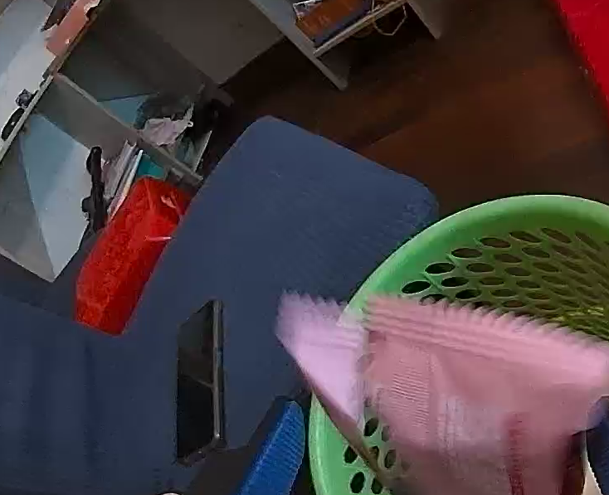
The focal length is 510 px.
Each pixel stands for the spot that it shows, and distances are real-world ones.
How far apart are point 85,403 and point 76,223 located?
1397 millimetres

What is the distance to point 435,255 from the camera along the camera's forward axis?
356 millimetres

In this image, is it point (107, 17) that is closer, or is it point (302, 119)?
point (302, 119)

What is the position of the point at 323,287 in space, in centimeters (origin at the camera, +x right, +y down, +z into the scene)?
(1.7, 3.4, 44.0)

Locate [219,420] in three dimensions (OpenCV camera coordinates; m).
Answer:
(-0.083, 0.153, 0.444)

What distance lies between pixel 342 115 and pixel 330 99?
13.1 centimetres

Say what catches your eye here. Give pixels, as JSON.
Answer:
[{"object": "pink packet", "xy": [467, 408]}]

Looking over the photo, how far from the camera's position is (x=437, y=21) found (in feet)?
4.404

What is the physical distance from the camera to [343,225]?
1.514 ft

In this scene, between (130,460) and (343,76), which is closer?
(130,460)

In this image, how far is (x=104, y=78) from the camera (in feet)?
6.561

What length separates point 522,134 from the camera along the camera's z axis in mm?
965

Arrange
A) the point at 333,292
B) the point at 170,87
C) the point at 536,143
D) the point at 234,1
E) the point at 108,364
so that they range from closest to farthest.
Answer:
the point at 333,292 → the point at 108,364 → the point at 536,143 → the point at 234,1 → the point at 170,87

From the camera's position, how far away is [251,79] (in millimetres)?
2128

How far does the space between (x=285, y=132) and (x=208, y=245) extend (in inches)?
6.76

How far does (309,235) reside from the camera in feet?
1.607

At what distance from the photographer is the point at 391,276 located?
0.363 m

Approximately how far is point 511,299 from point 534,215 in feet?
0.362
